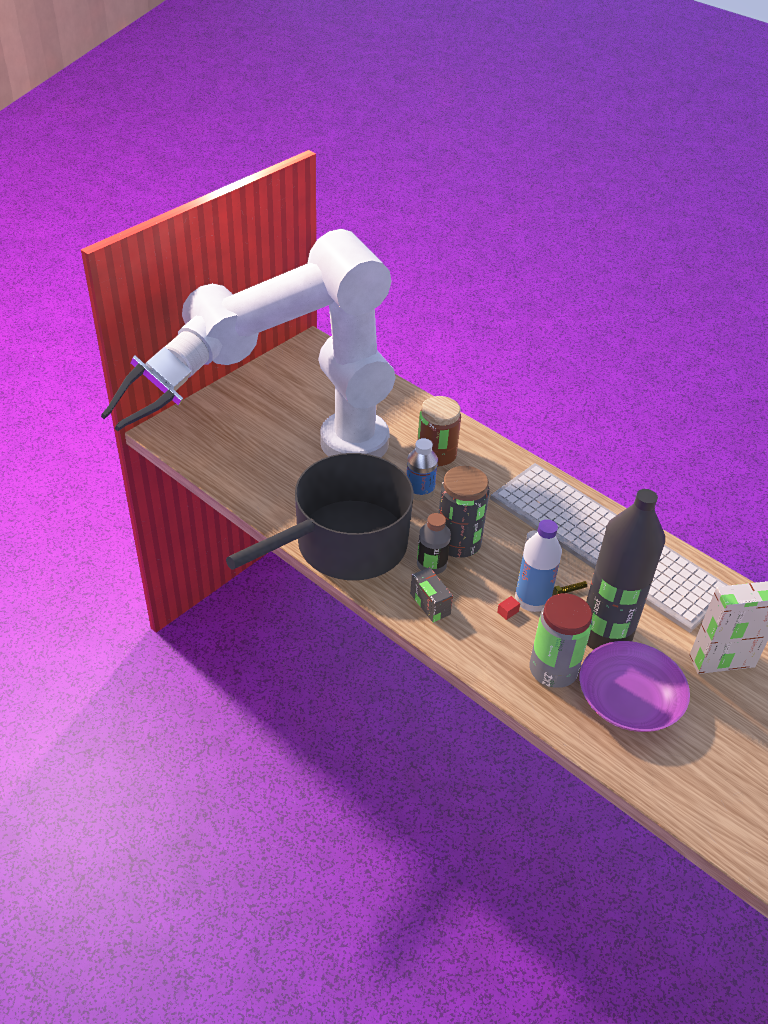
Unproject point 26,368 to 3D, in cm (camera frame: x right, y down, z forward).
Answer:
(-107.4, -43.1, 312.4)

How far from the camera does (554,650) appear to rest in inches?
61.28

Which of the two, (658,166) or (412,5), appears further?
(412,5)

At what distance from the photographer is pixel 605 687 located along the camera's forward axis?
1.622m

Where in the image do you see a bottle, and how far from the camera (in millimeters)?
[625,571], 1539 millimeters

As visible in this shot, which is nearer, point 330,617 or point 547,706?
point 547,706

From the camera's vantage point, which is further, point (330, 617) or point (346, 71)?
point (346, 71)

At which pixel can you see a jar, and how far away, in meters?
(464, 508), 1.721 meters

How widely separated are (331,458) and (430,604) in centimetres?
32.2

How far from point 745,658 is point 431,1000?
2.748 feet

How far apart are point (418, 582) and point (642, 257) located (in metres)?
2.433

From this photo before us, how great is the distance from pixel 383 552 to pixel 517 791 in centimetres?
73.3

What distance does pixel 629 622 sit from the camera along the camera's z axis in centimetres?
162.3

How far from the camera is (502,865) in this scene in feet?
6.741

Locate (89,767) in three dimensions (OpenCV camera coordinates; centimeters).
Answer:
(-61.5, 53.4, 217.2)

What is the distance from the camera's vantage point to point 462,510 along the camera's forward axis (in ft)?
5.657

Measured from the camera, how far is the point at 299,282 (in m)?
1.737

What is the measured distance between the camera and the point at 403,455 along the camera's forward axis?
1.998 meters

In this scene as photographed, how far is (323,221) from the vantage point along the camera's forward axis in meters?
3.817
